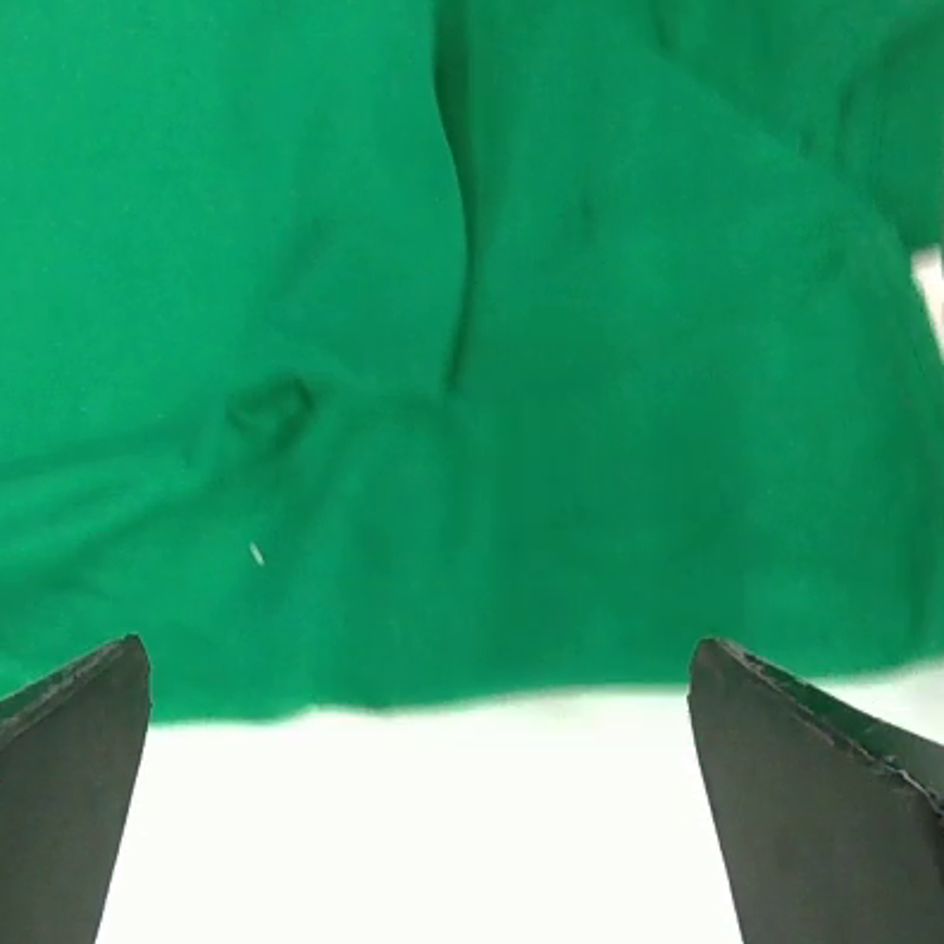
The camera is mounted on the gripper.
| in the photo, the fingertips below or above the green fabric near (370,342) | Below |
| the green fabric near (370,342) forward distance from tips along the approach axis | 179 mm |
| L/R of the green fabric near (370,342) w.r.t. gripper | Left |
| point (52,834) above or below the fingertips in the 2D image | Below |
